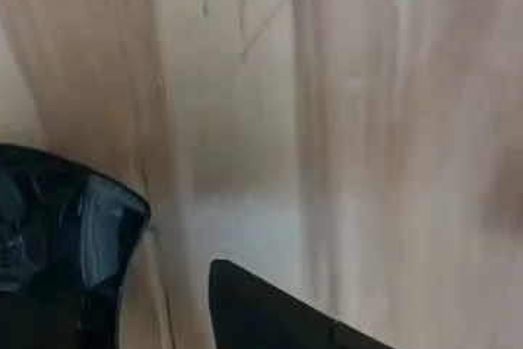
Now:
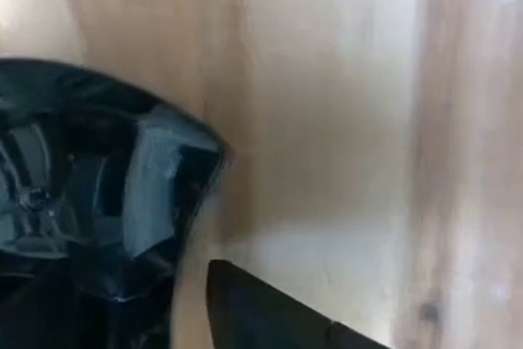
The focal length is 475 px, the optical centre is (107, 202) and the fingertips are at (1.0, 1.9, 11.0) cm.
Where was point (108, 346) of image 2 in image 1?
out of view
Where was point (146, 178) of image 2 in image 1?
[96, 224]
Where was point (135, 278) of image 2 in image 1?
[91, 306]
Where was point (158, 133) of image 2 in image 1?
[104, 192]
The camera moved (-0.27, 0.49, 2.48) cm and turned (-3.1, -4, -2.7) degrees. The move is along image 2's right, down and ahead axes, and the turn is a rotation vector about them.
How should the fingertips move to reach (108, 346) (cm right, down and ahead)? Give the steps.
Same point in image 1: out of view, so can't triangulate
Estimated depth ≈ 11.6 cm
Right of the camera = (x - centre x) × depth / focal length = (108 - 107) × 11.6 / 475 = 0.0 cm
Down from the camera = (y - centre y) × depth / focal length = (346 - 202) × 11.6 / 475 = 3.5 cm
From the fingertips = (right, down, depth) - fingertips = (0.0, 3.5, 11.6) - (1.0, 1.9, 11.0) = (-1.0, 1.6, 0.6) cm
Would the fingertips close on that exact spot? maybe
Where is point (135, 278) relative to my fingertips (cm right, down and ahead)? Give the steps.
Same point in image 1: (91, 306)
Lens distortion: small
With the camera's turn undone = (91, 306) rotated by (3.1, 4, 2.7) degrees = (120, 279)
Shift in x = 120 - 135 = -15 px
Pixels from centre = 120 - 107 = 13 px
Depth = (focal length × move right - pixels from centre × move ahead) / shift = (475 × (-0.27) - 13 × 2.48) / (-15) = (-128.25 - 32.24) / (-15) = -160.49 / (-15) = 10.7 cm
Right of the camera = (x - centre x) × depth / focal length = (135 - 107) × 10.7 / 475 = 0.6 cm
Down from the camera = (y - centre y) × depth / focal length = (278 - 202) × 10.7 / 475 = 1.7 cm
From the fingertips = (right, down, depth) - fingertips = (0.6, 1.7, 10.7) - (1.0, 1.9, 11.0) = (-0.4, -0.2, -0.3) cm
Would the fingertips close on that exact spot? yes
